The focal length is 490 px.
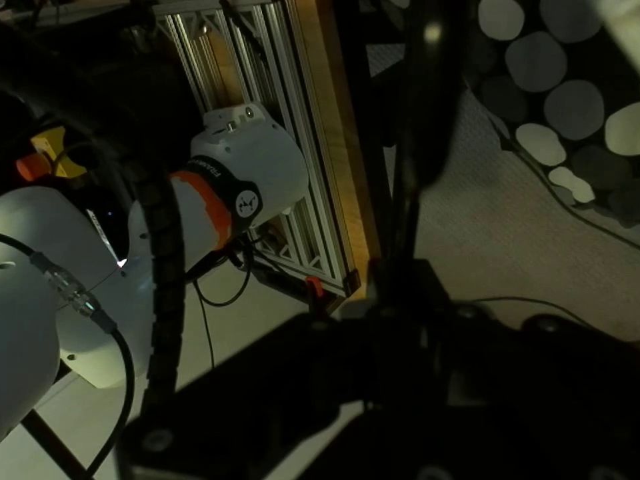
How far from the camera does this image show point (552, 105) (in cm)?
45.9

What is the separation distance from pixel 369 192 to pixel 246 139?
20.2 centimetres

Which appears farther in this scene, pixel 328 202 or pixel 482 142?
pixel 482 142

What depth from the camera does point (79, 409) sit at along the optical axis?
1468mm

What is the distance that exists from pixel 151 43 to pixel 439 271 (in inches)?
52.42

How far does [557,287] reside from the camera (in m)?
1.504

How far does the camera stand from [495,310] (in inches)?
68.67

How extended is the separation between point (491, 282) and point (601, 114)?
131.9 cm

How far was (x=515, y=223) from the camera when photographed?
147.7cm

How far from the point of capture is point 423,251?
1.821 m

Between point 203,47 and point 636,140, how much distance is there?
1.900ft

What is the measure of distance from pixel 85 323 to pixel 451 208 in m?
1.285

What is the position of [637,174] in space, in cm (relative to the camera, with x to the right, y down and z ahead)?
(29.1, -6.0, 45.7)

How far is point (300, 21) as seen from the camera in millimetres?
601

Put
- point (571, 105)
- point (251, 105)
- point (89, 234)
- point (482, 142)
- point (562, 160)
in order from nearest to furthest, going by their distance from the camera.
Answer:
point (571, 105), point (562, 160), point (89, 234), point (251, 105), point (482, 142)

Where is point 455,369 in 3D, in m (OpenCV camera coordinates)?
(0.031, 0.030, 0.112)

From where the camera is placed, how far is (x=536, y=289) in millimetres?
1564

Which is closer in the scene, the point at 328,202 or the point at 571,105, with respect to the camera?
the point at 571,105

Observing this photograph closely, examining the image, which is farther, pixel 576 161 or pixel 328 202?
pixel 328 202

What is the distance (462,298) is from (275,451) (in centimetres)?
180.7

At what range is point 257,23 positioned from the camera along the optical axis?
0.616m

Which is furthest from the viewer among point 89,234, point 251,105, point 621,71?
point 251,105

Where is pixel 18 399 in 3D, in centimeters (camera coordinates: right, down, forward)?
(-28.3, 15.0, 45.3)
